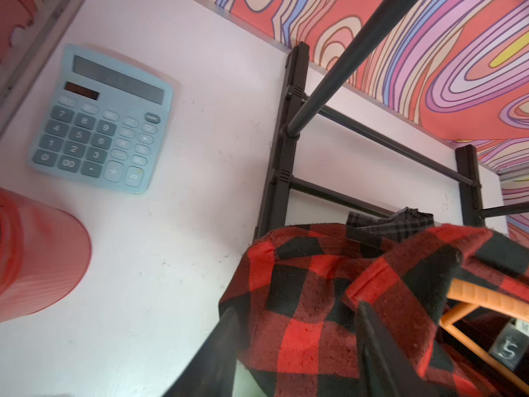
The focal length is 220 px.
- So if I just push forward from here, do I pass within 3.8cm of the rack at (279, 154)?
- Yep
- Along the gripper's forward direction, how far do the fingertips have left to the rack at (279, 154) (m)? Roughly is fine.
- About 0.29m
